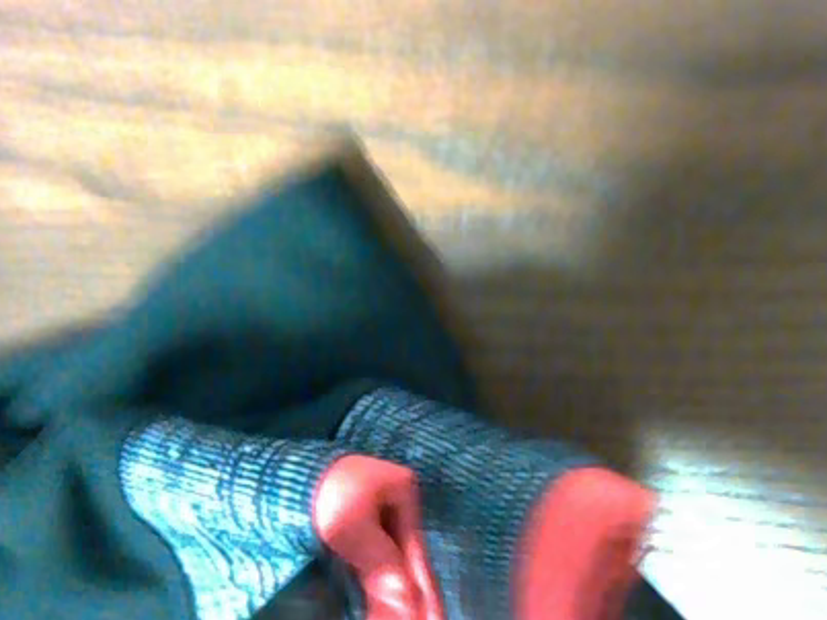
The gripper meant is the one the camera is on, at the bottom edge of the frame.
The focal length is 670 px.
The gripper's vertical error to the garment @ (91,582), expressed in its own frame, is 3.2 cm down.
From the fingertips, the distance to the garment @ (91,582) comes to 9.8 cm.
